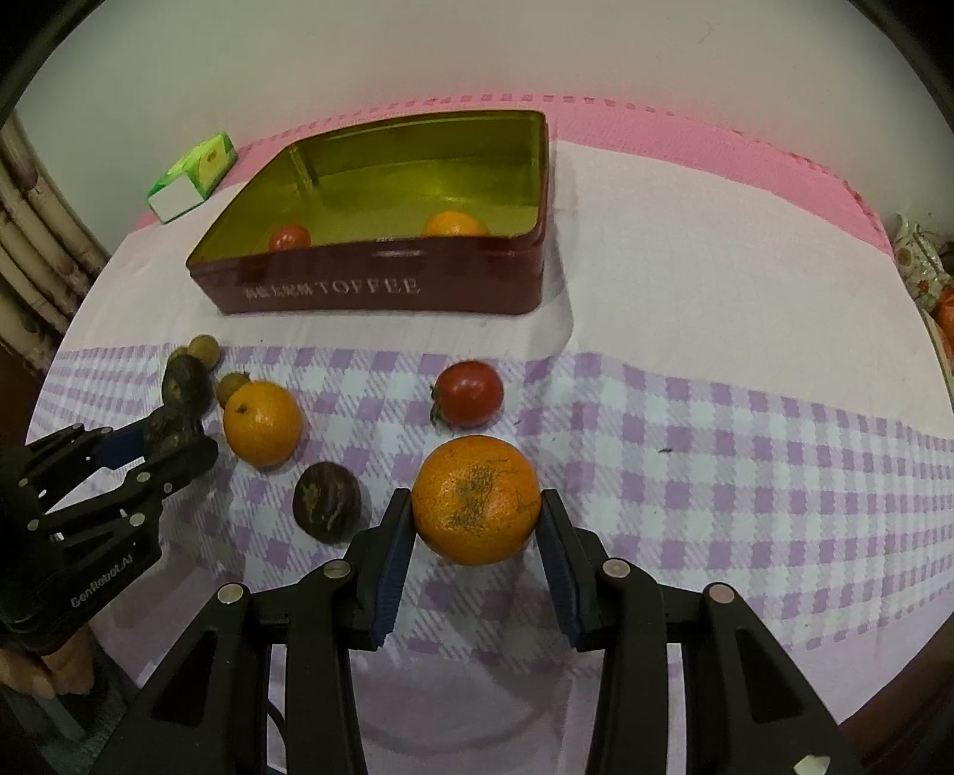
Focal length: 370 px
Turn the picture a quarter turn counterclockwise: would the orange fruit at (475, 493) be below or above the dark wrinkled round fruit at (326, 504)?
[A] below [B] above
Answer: B
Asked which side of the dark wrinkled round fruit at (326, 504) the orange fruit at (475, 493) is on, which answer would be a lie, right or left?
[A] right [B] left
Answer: B
